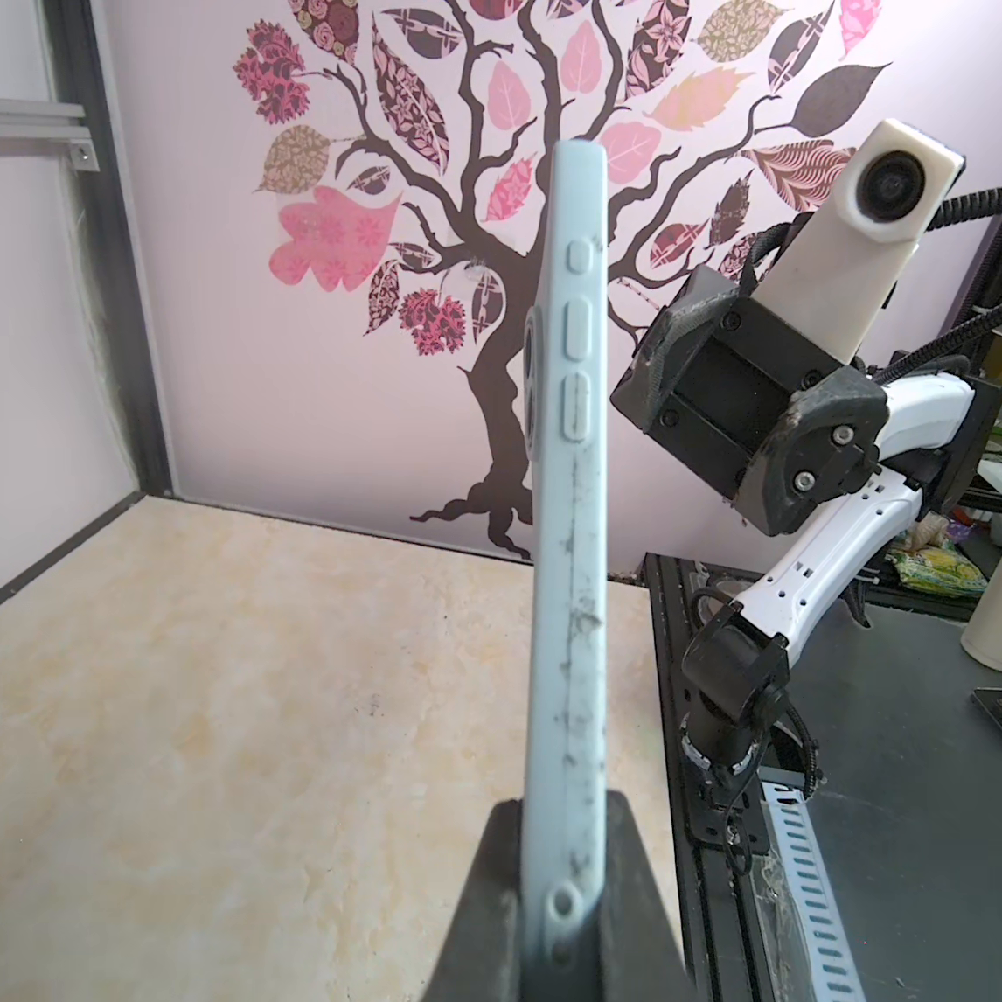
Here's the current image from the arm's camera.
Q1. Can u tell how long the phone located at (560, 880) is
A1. about 10.7 cm

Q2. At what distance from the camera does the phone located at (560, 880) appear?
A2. about 7.1 cm

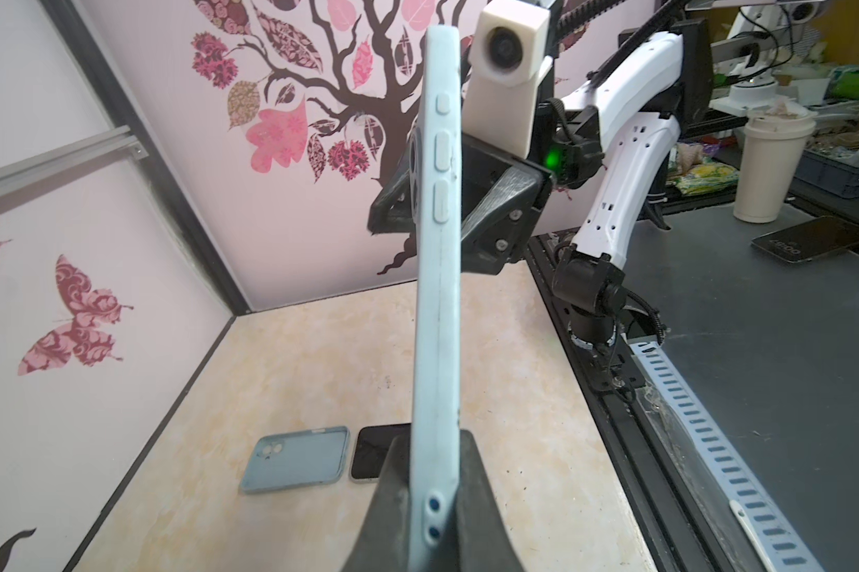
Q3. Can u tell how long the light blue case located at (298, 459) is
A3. about 15.4 cm

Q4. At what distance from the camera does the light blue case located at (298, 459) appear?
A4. about 51.0 cm

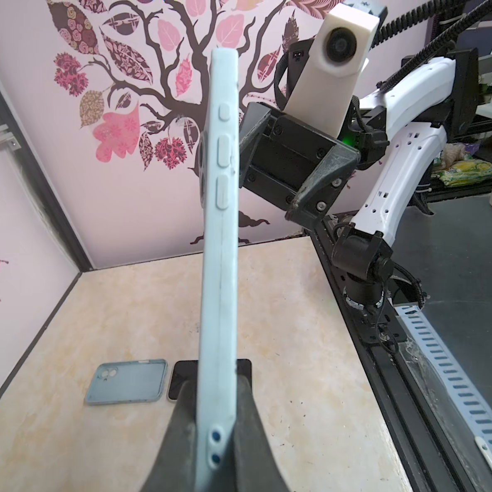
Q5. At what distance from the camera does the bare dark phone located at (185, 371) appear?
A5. about 51.7 cm

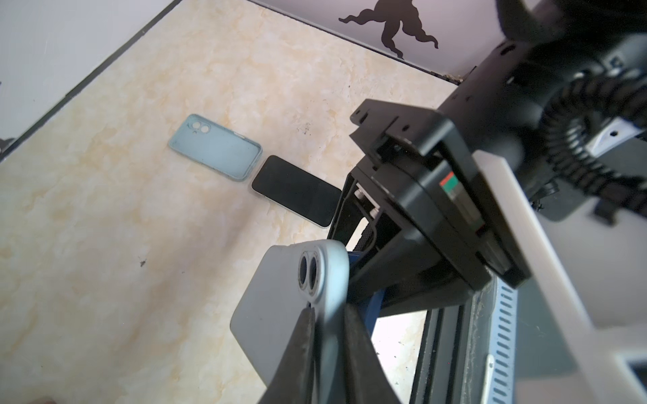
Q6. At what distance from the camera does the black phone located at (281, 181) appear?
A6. about 38.6 cm

